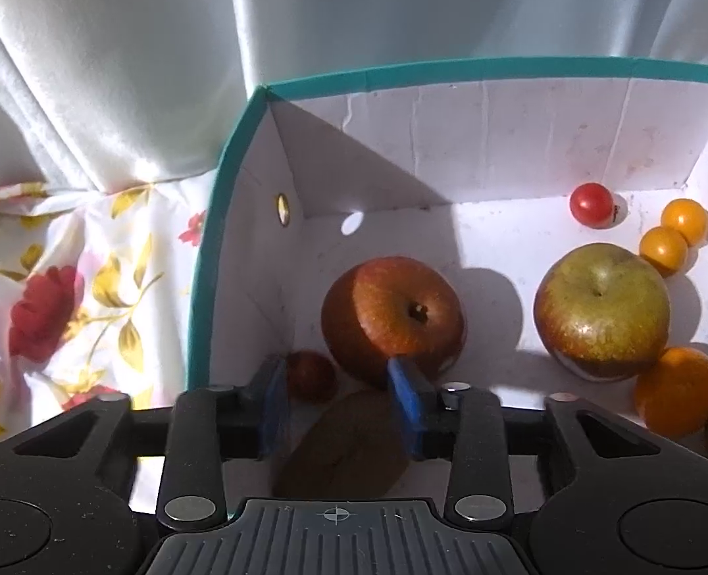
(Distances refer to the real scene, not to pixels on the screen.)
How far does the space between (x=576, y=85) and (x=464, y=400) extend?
21.1 cm

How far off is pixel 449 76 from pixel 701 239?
0.193m

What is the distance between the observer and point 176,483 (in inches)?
2.70

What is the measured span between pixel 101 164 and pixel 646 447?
371mm

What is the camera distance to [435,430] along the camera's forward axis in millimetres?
99

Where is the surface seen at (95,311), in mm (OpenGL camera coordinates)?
(-174, -19, -302)

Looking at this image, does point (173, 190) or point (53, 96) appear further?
point (173, 190)

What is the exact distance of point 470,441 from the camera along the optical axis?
8.3 cm

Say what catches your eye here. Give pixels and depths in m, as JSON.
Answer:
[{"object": "red apple", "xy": [393, 316], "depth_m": 0.213}, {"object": "blurred brown kiwi", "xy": [340, 448], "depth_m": 0.201}, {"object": "red cherry tomato", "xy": [591, 204], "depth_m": 0.274}, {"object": "teal-rimmed white box", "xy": [465, 66], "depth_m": 0.226}, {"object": "small dark red fruit", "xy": [310, 375], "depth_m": 0.240}, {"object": "green-yellow apple", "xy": [603, 310], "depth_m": 0.200}]

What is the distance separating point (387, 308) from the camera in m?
0.214

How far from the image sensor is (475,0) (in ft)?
0.952

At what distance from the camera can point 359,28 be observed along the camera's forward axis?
285mm

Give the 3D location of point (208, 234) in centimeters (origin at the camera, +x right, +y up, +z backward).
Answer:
(-5.6, 2.0, -18.4)

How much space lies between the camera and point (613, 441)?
0.081 meters

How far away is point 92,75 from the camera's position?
25.7 cm

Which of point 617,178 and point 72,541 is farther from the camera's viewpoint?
point 617,178

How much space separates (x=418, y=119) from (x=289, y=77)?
0.319 feet

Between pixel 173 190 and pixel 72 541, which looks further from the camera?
pixel 173 190
